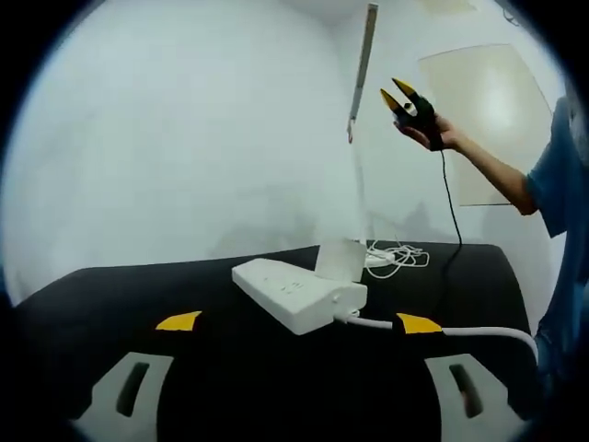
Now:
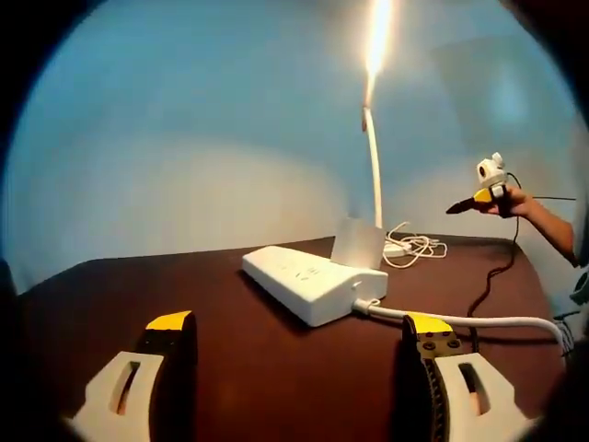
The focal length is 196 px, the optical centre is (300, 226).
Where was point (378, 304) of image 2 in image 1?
[358, 314]
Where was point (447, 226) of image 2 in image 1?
[431, 233]
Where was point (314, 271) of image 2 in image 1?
[298, 284]
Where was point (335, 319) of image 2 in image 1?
[318, 328]
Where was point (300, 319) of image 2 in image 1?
[286, 328]
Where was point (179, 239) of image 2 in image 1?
[169, 249]
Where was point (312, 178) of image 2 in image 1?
[298, 188]
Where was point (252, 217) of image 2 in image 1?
[239, 227]
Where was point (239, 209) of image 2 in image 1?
[227, 219]
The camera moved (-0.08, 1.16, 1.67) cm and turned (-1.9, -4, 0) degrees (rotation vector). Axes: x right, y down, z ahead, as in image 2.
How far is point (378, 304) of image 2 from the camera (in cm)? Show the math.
In image 1: (358, 314)
Lens distortion: too large to triangulate
Depth ≈ 16.6 cm
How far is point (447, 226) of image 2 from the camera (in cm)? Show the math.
In image 1: (431, 233)
Lens distortion: too large to triangulate
Depth ≈ 62.9 cm
